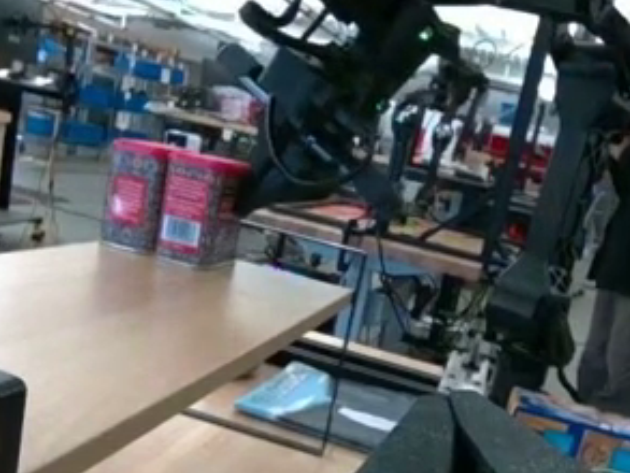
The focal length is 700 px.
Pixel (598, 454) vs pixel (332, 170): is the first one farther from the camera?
Yes
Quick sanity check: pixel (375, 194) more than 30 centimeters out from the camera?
Yes
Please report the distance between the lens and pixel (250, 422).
About 62.7 centimeters
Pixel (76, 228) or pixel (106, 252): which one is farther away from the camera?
Pixel (76, 228)
